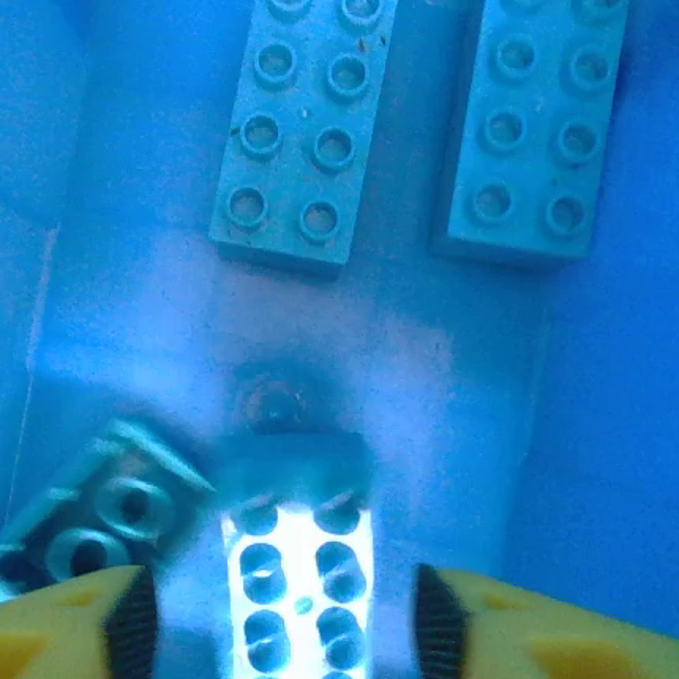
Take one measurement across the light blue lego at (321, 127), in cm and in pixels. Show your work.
Real size ≈ 3.1 cm
Edge pixels: (234, 111), (370, 137)
Size in pixels = √((370 − 234)² + (137 − 111)²) = 138 px
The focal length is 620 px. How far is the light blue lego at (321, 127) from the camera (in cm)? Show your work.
Distance from the camera = focal length × real size / size in pixels = 620 × 3.1 / 138 = 13.9 cm
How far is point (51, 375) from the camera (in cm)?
15.4
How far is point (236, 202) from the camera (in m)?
0.137
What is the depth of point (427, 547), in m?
0.152
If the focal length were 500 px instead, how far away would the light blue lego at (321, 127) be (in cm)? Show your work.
Distance from the camera = focal length × real size / size in pixels = 500 × 3.1 / 138 = 11.2 cm
